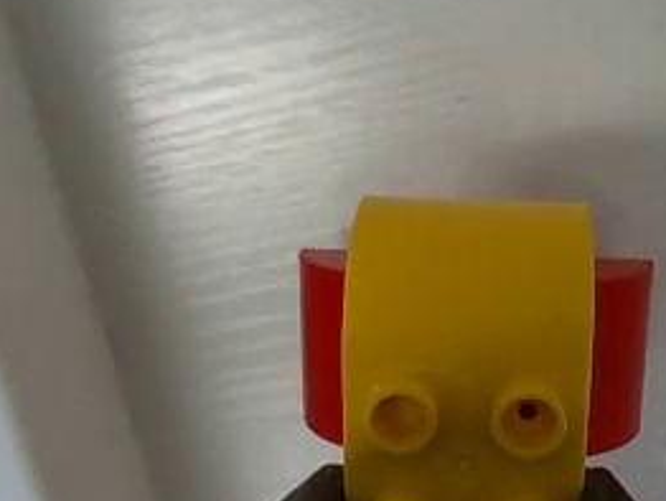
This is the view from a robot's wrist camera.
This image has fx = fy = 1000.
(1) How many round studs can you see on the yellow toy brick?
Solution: I can see two round studs on it.
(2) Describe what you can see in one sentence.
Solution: A yellow toy brick with round studs is in front of me, with red plastic sticking out on either side of it, against a pale, rippled surface.
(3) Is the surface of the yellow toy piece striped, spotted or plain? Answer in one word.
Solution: Plain
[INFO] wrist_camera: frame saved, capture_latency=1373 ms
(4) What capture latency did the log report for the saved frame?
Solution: The log reported a capture latency of 1373 ms.
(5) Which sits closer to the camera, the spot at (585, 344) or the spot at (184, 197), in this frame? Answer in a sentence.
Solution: Between the spot at (585, 344) and the spot at (184, 197), the lens is nearest to the spot at (585, 344).
